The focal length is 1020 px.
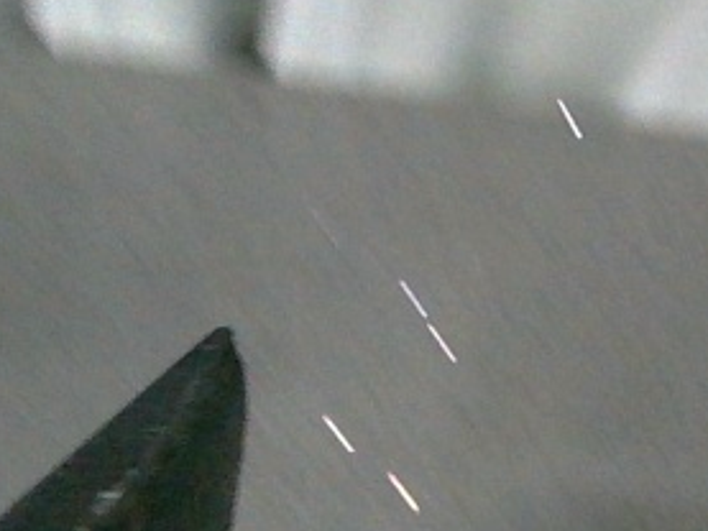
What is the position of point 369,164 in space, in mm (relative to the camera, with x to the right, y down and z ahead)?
(9, -56, 563)

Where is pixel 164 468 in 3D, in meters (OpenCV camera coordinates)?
(-0.014, 0.015, 0.083)

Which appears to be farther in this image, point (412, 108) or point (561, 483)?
point (412, 108)

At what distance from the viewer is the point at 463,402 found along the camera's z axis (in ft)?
1.631

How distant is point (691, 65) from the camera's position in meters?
0.495

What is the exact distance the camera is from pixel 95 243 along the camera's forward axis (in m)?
0.530

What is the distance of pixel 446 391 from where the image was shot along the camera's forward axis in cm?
50.0

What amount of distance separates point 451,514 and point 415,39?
22.5cm

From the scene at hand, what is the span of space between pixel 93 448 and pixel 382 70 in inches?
17.49

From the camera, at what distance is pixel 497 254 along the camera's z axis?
1.782 feet

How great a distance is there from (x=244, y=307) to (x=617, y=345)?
189 mm

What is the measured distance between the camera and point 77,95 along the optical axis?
0.577 meters

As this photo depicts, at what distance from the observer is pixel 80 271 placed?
519mm

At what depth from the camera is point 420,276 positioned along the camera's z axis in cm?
53.3

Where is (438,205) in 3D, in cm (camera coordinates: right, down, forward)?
(4.6, -3.3, 55.4)

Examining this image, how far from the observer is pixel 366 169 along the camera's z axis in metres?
0.561

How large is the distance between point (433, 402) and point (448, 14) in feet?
0.615

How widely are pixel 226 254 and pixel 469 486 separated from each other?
0.167 metres

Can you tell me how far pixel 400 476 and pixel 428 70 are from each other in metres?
0.196
